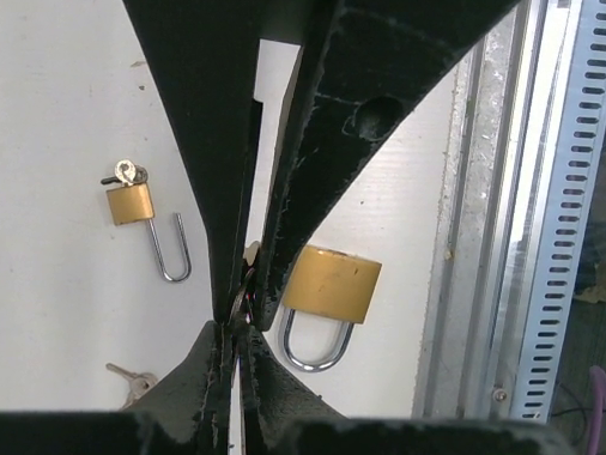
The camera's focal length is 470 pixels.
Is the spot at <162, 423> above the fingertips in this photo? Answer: No.
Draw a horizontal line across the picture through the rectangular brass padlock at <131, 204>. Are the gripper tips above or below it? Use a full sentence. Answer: The gripper tips appear below the rectangular brass padlock at <131, 204> in the picture.
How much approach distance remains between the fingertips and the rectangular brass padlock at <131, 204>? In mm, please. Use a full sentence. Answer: Looking down the gripper's axis, the fingertips are behind the rectangular brass padlock at <131, 204> by 173 millimeters.
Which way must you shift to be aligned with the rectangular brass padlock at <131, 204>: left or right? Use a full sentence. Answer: With respect to the fingers, the rectangular brass padlock at <131, 204> is located on the left.
